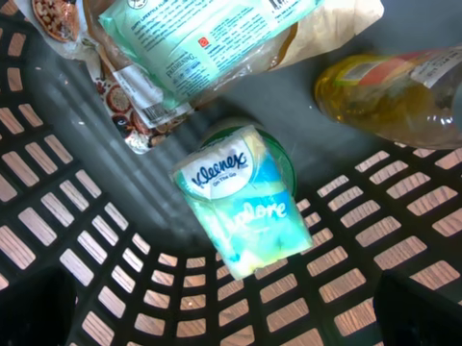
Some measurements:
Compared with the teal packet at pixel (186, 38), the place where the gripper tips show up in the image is lower.
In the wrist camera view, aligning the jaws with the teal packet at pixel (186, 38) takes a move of 1.9 centimeters to the left and 6.2 centimeters up.
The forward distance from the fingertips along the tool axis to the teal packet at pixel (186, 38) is 13.7 centimeters.
